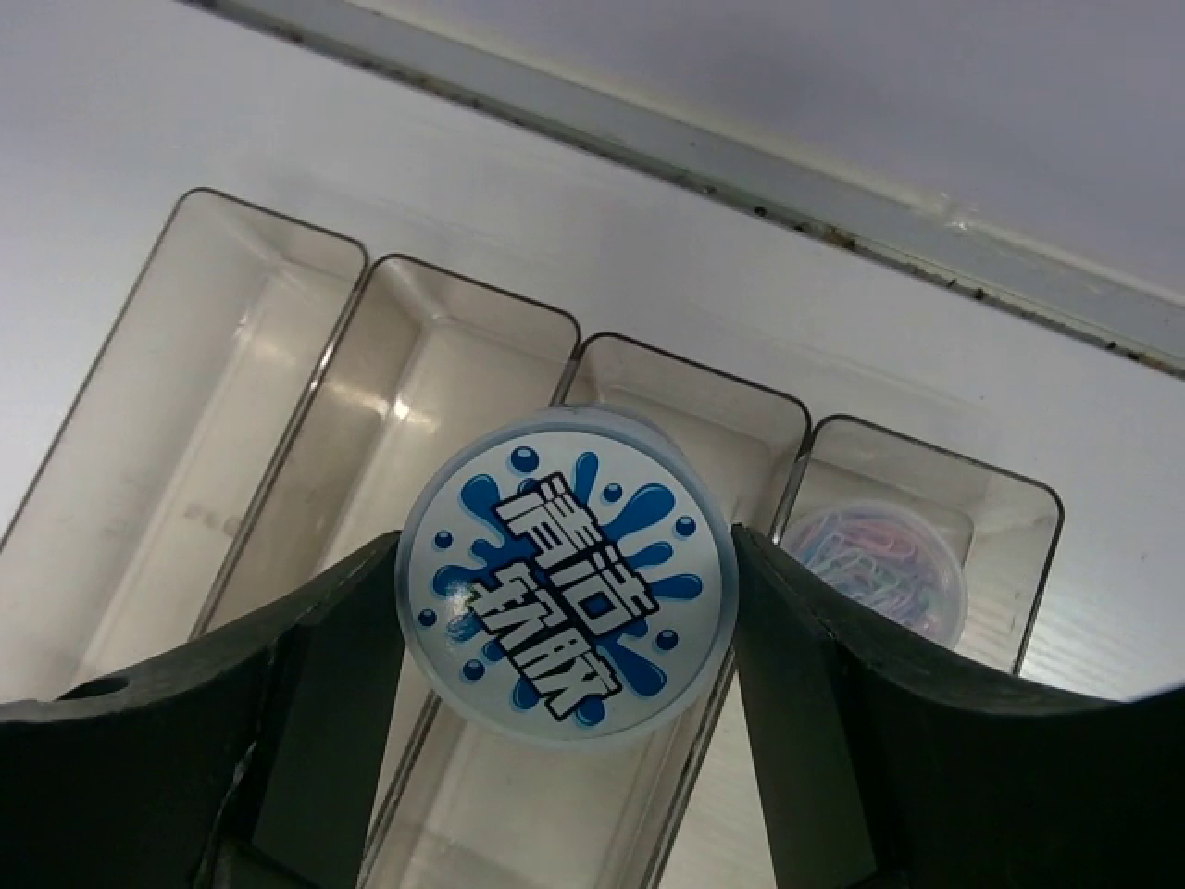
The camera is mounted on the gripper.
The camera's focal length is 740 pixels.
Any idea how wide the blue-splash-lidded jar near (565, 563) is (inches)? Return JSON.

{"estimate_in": 2.5}

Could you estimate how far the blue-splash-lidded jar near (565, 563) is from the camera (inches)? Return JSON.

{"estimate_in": 5.3}

